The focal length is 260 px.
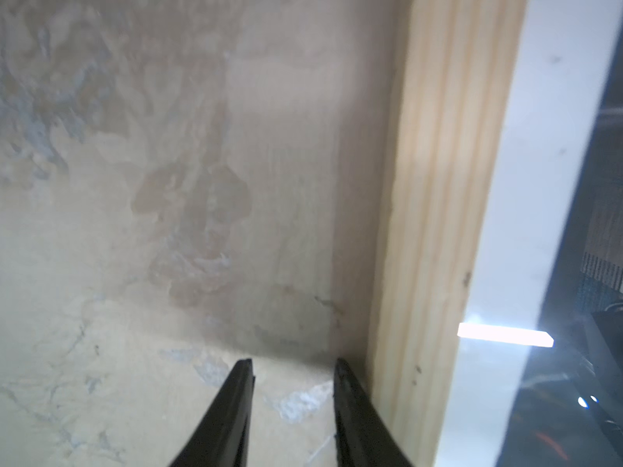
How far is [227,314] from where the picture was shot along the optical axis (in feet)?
0.336

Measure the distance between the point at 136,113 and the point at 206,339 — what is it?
0.279ft

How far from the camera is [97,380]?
12.5cm

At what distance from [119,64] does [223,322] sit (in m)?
0.094

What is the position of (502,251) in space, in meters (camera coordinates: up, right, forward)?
(-0.005, 0.055, 0.080)

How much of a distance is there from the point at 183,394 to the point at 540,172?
15.2cm

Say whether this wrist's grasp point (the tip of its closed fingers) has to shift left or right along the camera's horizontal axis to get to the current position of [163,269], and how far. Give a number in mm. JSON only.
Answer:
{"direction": "left", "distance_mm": 52}

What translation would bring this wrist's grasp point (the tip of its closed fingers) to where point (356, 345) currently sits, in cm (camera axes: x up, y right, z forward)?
(1.0, 2.4, 0.2)

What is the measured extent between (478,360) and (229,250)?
9.1 centimetres

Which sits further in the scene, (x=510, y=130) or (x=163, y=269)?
(x=163, y=269)

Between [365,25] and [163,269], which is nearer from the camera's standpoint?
[365,25]

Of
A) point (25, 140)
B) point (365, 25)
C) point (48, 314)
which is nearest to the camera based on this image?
point (365, 25)

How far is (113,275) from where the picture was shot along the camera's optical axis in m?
0.106

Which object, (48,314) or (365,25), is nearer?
(365,25)

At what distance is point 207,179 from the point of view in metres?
0.089

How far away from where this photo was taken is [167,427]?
126 millimetres

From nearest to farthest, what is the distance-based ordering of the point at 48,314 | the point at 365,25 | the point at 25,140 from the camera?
the point at 365,25, the point at 25,140, the point at 48,314

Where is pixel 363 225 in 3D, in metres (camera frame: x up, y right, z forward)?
(0.003, 0.016, 0.085)

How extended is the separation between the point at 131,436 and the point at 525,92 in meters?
0.209

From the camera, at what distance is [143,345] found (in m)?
0.114

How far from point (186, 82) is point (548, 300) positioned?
12.6 cm

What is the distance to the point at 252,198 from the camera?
0.288ft

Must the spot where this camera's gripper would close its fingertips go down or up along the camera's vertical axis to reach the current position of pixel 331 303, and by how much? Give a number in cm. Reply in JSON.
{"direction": "up", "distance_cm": 2.5}

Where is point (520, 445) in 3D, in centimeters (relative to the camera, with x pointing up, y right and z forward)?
(-6.7, 7.0, 9.7)

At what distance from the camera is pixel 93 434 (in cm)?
13.8

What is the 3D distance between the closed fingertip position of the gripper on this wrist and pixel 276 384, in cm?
1.7

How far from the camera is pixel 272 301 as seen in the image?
3.85 inches
